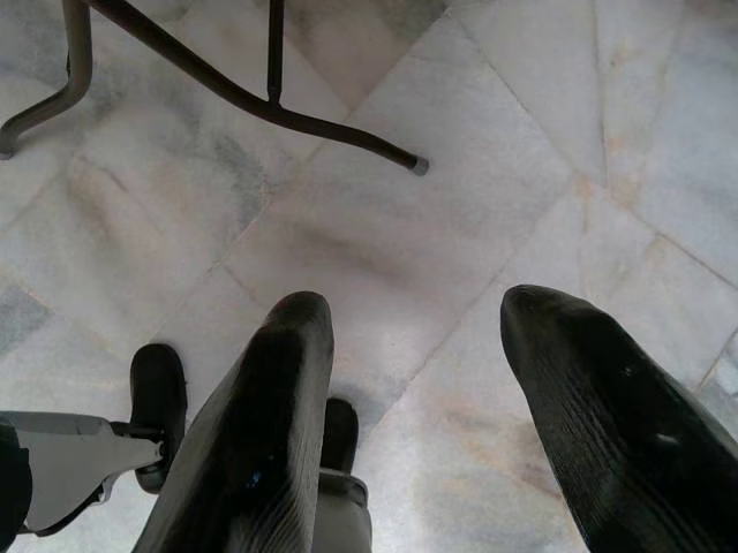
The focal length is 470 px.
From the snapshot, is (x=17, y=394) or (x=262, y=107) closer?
(x=262, y=107)

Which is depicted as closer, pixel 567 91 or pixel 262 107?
pixel 262 107

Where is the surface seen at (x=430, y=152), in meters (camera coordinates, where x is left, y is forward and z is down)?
(-0.090, 0.687, -0.181)

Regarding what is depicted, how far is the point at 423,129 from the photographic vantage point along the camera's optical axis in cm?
69.1

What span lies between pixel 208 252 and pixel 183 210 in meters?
0.074

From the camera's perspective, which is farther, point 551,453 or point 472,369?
point 472,369

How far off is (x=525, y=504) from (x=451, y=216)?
0.407 meters

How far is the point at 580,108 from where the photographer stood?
2.306 feet

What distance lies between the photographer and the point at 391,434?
63.3 cm

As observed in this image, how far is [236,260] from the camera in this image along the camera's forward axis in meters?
0.663

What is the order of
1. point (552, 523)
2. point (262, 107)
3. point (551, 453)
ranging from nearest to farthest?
point (551, 453)
point (262, 107)
point (552, 523)

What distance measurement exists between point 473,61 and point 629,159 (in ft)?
0.909

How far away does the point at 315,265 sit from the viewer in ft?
2.172

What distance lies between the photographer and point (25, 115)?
570 mm

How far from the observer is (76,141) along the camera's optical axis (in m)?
0.687

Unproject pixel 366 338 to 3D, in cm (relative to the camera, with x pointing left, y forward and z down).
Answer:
(0.5, 64.9, 8.8)

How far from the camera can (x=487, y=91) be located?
27.64 inches

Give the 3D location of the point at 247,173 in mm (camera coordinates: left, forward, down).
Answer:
(179, 681, -149)

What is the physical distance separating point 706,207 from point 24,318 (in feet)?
3.279

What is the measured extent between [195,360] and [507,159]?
1.751 feet

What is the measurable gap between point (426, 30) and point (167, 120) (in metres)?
0.417

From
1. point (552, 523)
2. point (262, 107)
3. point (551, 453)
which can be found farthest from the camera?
point (552, 523)

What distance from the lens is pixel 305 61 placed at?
705 mm
